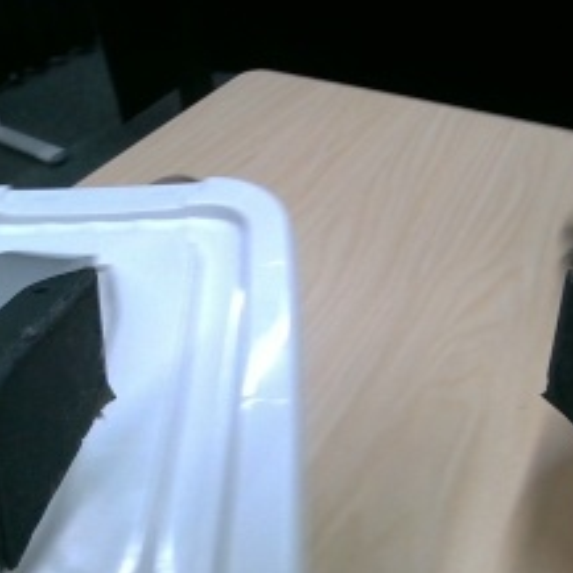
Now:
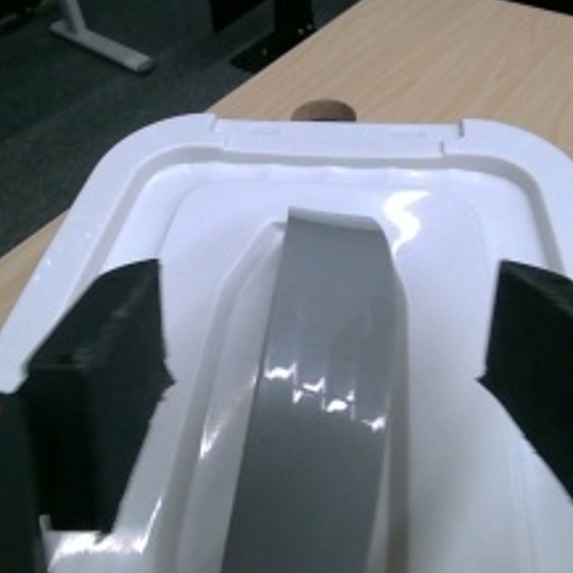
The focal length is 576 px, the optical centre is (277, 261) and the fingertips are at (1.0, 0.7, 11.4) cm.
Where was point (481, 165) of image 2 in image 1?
[212, 212]
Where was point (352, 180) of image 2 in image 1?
[109, 232]
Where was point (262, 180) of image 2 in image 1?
[36, 237]
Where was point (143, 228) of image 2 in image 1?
out of view
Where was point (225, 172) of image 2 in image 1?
[7, 232]
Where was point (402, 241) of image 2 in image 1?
[140, 276]
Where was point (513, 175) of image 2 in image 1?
[235, 218]
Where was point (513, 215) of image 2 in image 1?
[229, 249]
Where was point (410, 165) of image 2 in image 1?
[157, 216]
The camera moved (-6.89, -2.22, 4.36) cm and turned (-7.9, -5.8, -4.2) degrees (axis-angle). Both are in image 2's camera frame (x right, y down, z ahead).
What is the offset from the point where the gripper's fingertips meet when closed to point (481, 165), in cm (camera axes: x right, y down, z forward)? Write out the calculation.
Match in image 1: (212, 212)
Lens distortion: small
With the camera's turn undone = (212, 212) rotated by (7.9, 5.8, 4.2) degrees = (277, 128)
Disparity in x = 277 − 481 = -204 px
Pixels from centre = 277 − 277 = 0 px
Depth = (focal length × move right − pixels from centre × move ahead) / disparity = (576 × (-6.89) − 0 × 4.36) / (-204) = (-3968.64 − 0) / (-204) = -3968.64 / (-204) = 19.5 cm
Right of the camera = (x − centre x) × depth / focal length = (481 − 277) × 19.5 / 576 = 6.9 cm
Down from the camera = (y − centre y) × depth / focal length = (165 − 261) × 19.5 / 576 = -3.2 cm
From the fingertips = (right, down, depth) − fingertips = (6.9, -3.2, 19.5) − (1.0, 0.7, 11.4) = (5.9, -3.9, 8.1) cm
Between the fingers? no
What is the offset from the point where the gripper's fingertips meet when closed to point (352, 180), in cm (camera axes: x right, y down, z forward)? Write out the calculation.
Match in image 1: (109, 232)
Lens distortion: small
With the camera's turn undone = (109, 232) rotated by (7.9, 5.8, 4.2) degrees = (174, 143)
Disparity in x = 174 − 352 = -178 px
Pixels from centre = 174 − 277 = -103 px
Depth = (focal length × move right − pixels from centre × move ahead) / disparity = (576 × (-6.89) − (-103) × 4.36) / (-178) = (-3968.64 − (-449.08)) / (-178) = -3519.56 / (-178) = 19.8 cm
Right of the camera = (x − centre x) × depth / focal length = (352 − 277) × 19.8 / 576 = 2.6 cm
Down from the camera = (y − centre y) × depth / focal length = (180 − 261) × 19.8 / 576 = -2.8 cm
From the fingertips = (right, down, depth) − fingertips = (2.6, -2.8, 19.8) − (1.0, 0.7, 11.4) = (1.6, -3.5, 8.4) cm
Between the fingers? no
